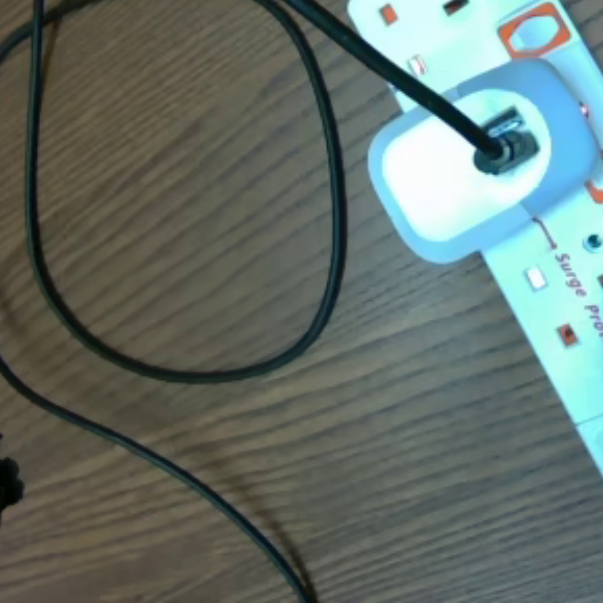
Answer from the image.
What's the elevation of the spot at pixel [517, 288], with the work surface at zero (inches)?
Approximately 1.0 inches
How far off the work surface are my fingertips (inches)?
Approximately 7.2 inches
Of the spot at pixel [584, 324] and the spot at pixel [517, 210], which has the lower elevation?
The spot at pixel [584, 324]
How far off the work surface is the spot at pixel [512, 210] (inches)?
Approximately 2.3 inches
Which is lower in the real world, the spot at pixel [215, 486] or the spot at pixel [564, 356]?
The spot at pixel [215, 486]
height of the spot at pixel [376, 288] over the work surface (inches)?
Approximately 0.0 inches
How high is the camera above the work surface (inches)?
Approximately 10.6 inches
